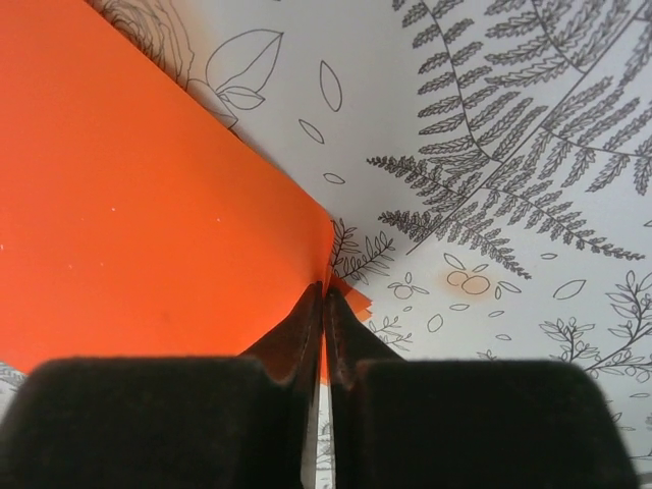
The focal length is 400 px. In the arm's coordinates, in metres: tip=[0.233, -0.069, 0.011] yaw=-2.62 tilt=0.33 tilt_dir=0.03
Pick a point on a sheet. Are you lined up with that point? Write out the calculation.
Sheet: pixel (470, 138)
Spot straight below the gripper: (323, 293)
Error right in the image: about 0.038 m
Error up in the image: about 0.067 m
Image right, in the arm's axes = (cos(yaw), sin(yaw)) = (cos(-2.62), sin(-2.62)) = (-0.867, -0.498)
Image up, in the arm's axes = (-sin(yaw), cos(yaw)) = (0.498, -0.867)
Move = error right * image right + error up * image up = 0.038 * (-0.867, -0.498) + 0.067 * (0.498, -0.867) = (0.000, -0.077) m
New position = tip + move = (0.233, -0.069) + (0.000, -0.077) = (0.233, -0.146) m
Distance to move = sqrt(0.000^2 + (-0.077)^2) = 0.077 m
Lined up (within 0.02 m)? 0.077 >= 0.02, so no
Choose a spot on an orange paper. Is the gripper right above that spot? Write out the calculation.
Orange paper: pixel (155, 239)
Spot straight below the gripper: (323, 293)
Error right in the image: about -0.066 m
Error up in the image: about 0.014 m
Image right, in the arm's axes = (cos(yaw), sin(yaw)) = (cos(-2.62), sin(-2.62)) = (-0.867, -0.498)
Image up, in the arm's axes = (-sin(yaw), cos(yaw)) = (0.498, -0.867)
Move = error right * image right + error up * image up = -0.066 * (-0.867, -0.498) + 0.014 * (0.498, -0.867) = (0.064, 0.021) m
New position = tip + move = (0.233, -0.069) + (0.064, 0.021) = (0.297, -0.048) m
Distance to move = sqrt(0.064^2 + 0.021^2) = 0.067 m
Lined up (within 0.02 m)? 0.067 >= 0.02, so no
